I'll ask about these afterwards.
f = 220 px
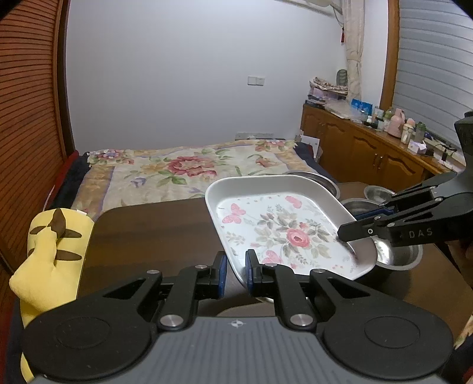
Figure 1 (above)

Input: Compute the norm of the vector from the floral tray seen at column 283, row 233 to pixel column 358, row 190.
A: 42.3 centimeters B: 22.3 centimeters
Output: A: 42.3 centimeters
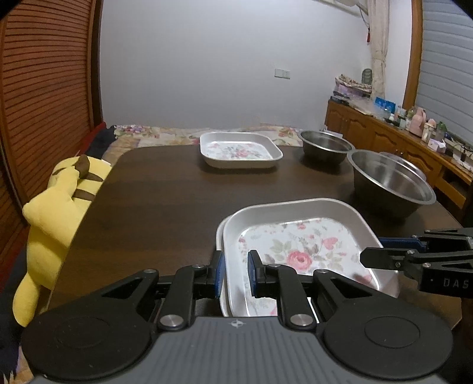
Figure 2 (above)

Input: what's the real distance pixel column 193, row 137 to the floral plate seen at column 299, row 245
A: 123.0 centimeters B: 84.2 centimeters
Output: A: 123.0 centimeters
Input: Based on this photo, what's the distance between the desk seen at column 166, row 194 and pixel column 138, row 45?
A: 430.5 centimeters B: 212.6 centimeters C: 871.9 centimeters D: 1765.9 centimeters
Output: B: 212.6 centimeters
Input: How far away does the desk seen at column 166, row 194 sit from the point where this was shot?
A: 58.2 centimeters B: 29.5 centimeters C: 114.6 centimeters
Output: B: 29.5 centimeters
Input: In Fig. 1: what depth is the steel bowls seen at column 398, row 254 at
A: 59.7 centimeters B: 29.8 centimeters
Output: B: 29.8 centimeters
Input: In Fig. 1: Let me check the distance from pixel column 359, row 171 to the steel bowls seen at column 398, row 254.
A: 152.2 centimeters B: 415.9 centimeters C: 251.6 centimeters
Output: A: 152.2 centimeters
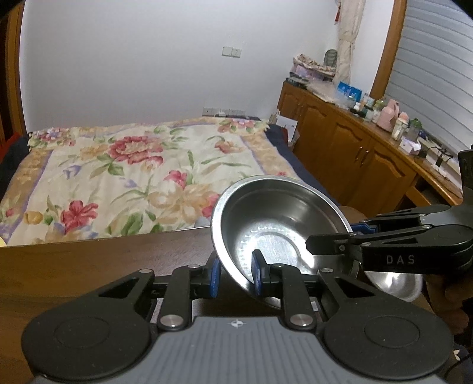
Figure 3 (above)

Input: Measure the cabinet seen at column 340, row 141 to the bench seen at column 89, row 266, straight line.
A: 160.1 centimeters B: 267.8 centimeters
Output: A: 160.1 centimeters
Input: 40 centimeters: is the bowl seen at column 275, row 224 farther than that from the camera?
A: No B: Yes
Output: A: No
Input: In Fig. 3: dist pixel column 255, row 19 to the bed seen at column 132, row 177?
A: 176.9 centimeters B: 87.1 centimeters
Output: A: 176.9 centimeters
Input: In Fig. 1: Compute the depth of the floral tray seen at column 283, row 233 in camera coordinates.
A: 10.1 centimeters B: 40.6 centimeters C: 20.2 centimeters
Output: C: 20.2 centimeters
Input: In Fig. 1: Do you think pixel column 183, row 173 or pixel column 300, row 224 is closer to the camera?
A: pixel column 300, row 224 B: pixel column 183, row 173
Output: A: pixel column 300, row 224
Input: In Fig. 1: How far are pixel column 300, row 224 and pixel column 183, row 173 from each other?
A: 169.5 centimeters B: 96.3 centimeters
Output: B: 96.3 centimeters
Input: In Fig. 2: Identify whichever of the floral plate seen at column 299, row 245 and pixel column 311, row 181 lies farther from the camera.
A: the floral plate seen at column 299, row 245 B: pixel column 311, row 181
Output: B: pixel column 311, row 181
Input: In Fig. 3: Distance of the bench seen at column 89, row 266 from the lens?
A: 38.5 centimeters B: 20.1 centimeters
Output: B: 20.1 centimeters
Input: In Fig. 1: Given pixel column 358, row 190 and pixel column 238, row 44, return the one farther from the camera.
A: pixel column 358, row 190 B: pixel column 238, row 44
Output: B: pixel column 238, row 44
